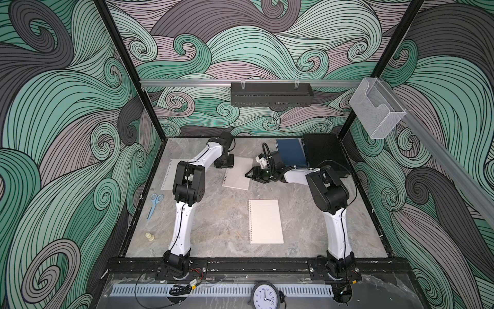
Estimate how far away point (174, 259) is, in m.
0.646
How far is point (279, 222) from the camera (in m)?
0.868
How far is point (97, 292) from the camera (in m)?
0.711
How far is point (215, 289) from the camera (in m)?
0.711
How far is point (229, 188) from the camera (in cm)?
99.7
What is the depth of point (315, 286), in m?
0.717
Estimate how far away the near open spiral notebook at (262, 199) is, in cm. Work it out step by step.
True size ~ 14.3 cm
Edges: (248, 199), (276, 199)
Size in pixels = 276 - 248 = 28 px
Focal length ~ 190 px
Distance from the camera = focal length * true size / size in pixels = 190 * 14.3 / 28 = 97.0 cm
